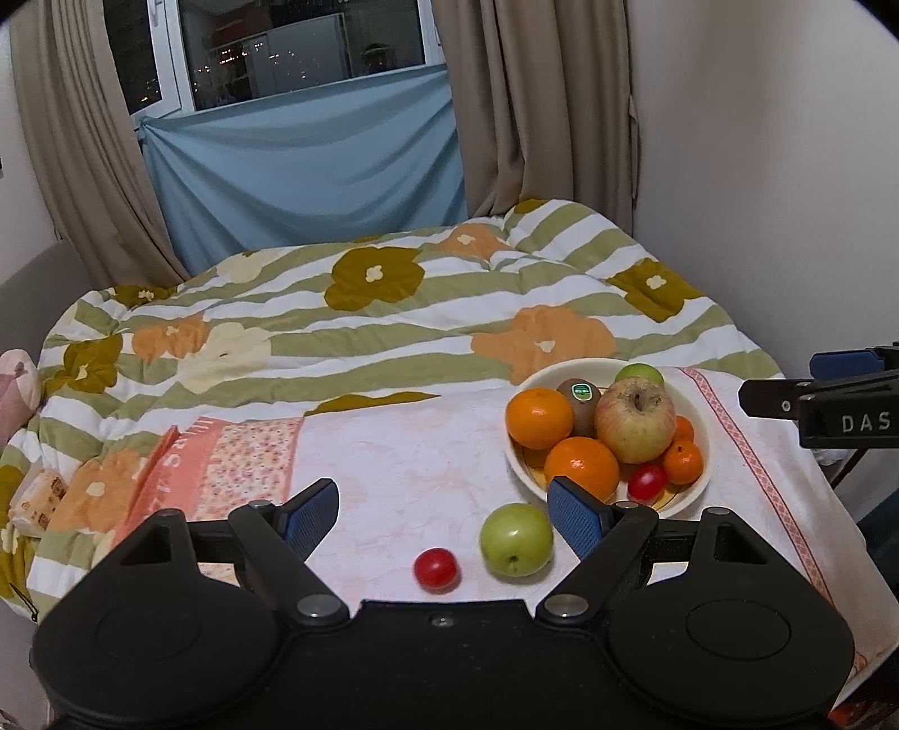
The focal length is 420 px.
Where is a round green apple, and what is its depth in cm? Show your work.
Pixel: (515, 541)
Opposite edges: (478, 542), (554, 539)
Span in pixels = sqrt((554 - 478)**2 + (542 - 539)**2) = 76 px
Actual span ~ 5.4 cm
Depth = focal length * actual span / span in pixels = 420 * 5.4 / 76 = 29.8 cm
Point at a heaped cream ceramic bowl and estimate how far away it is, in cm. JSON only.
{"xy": [697, 478], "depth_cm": 30.2}
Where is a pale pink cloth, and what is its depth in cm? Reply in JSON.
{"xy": [394, 450], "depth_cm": 40.4}
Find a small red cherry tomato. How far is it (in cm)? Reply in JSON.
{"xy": [435, 569], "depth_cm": 28.4}
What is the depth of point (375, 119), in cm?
123.5
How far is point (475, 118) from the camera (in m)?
1.095
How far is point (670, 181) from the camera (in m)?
1.093
